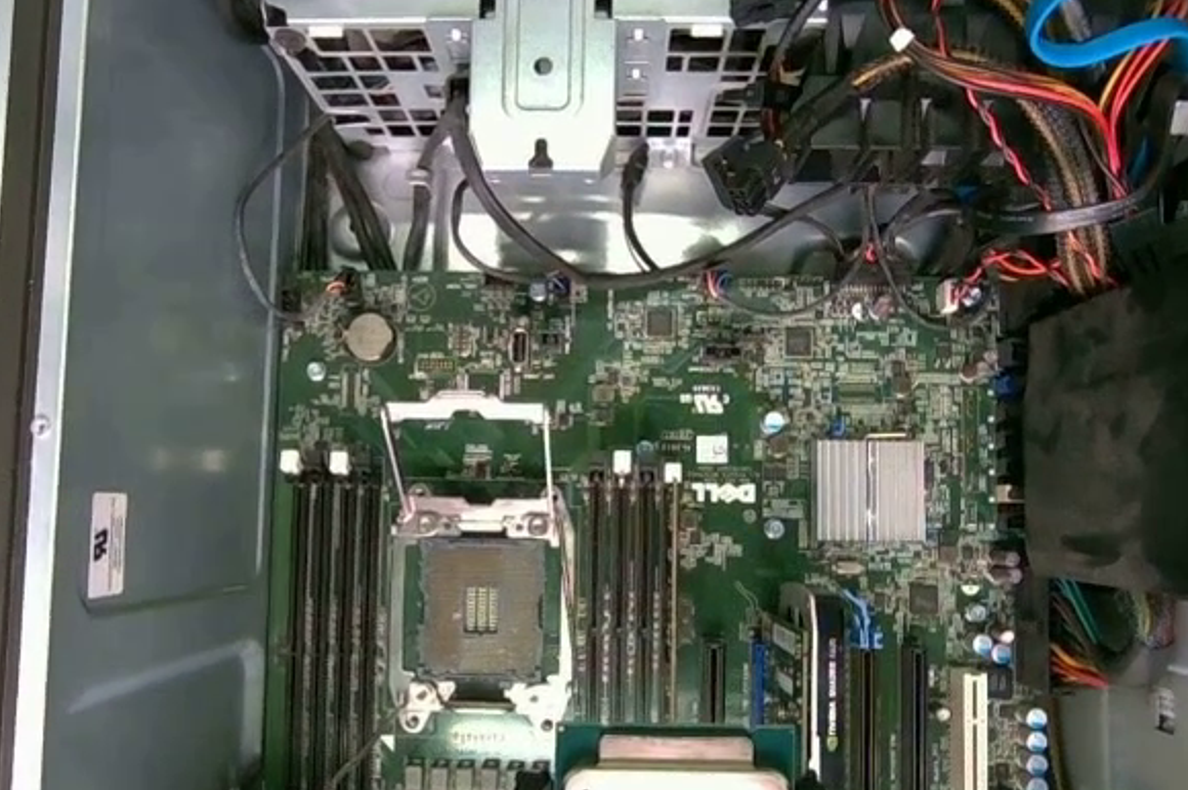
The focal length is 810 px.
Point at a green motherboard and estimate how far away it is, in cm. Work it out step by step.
Pixel: (728, 522)
Endpoints: (273, 577), (1012, 599)
Span in the image = sqrt((1012 - 273)^2 + (599 - 577)^2) = 739 px
True span ≈ 30.8 cm
Distance from the camera = focal length * true span / span in the image = 810 * 30.8 / 739 = 33.8 cm
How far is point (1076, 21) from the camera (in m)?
0.238
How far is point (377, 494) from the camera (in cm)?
33.9
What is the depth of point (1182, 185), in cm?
26.8
